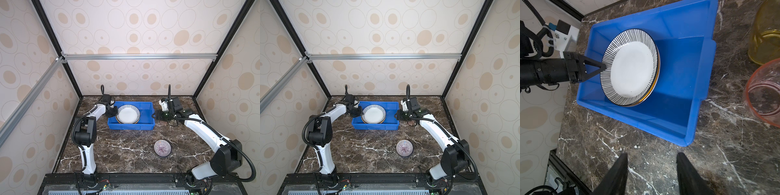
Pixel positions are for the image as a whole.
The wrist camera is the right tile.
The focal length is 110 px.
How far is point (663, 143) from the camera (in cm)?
29.6
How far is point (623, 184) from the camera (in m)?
0.086
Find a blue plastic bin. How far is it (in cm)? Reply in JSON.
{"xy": [701, 81], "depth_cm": 17.3}
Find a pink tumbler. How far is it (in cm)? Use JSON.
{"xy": [775, 94], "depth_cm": 20.0}
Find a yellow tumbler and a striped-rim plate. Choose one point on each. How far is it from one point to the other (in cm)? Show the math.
Yellow tumbler: pixel (775, 33), depth ≈ 20.8 cm
Striped-rim plate: pixel (631, 67), depth ≈ 34.9 cm
Offset across the image ≈ 30.1 cm
Depth offset = 34.9 - 20.8 = 14.1 cm
Straight-line distance = √(offset across the image² + depth offset²) = √(30.1² + 14.1²) = 33.2 cm
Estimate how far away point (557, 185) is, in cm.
50.9
